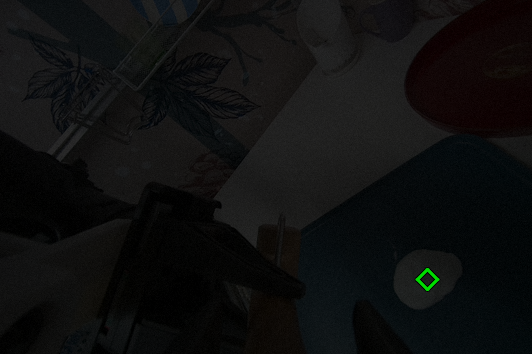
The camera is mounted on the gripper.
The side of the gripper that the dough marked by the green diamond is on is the right.
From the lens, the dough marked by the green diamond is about 25.8 centimeters away.
